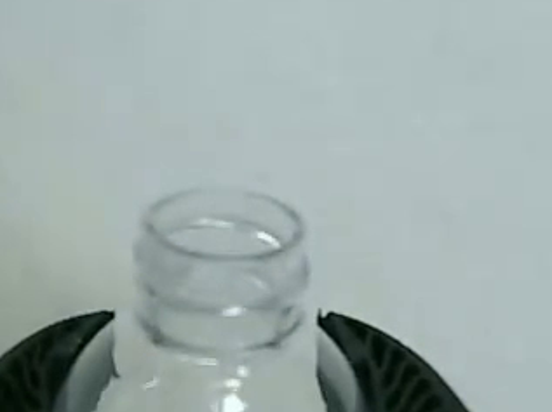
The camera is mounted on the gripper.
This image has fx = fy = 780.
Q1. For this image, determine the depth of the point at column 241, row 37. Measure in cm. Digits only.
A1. 22.5

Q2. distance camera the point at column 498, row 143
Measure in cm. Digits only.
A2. 22.2

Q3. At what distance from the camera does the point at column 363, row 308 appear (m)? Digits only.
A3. 0.207

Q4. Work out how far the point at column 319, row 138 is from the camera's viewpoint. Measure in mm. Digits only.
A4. 219

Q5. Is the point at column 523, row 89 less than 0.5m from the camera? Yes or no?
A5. yes

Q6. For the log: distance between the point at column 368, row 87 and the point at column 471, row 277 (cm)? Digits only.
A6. 6.0

